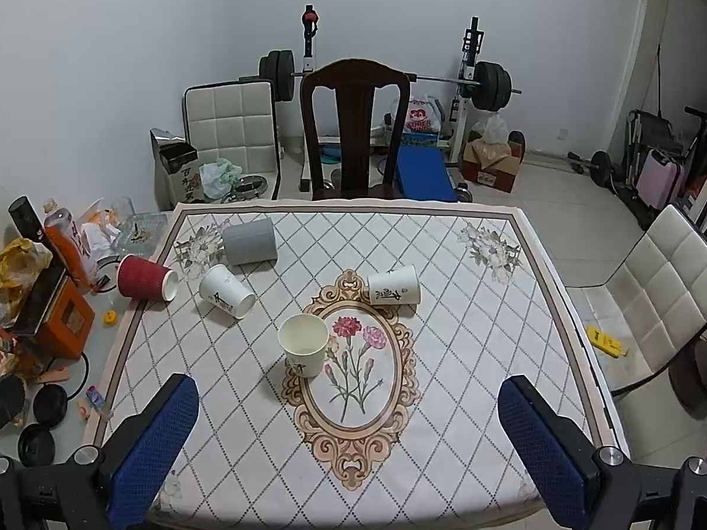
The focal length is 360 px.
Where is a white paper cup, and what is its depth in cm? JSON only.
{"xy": [220, 287], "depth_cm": 61.9}
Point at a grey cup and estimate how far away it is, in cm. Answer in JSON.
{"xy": [250, 242], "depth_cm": 69.4}
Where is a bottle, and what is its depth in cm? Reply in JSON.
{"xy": [60, 228], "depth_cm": 56.6}
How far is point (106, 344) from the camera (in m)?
0.592
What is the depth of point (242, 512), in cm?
41.1
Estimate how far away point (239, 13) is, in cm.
185.8
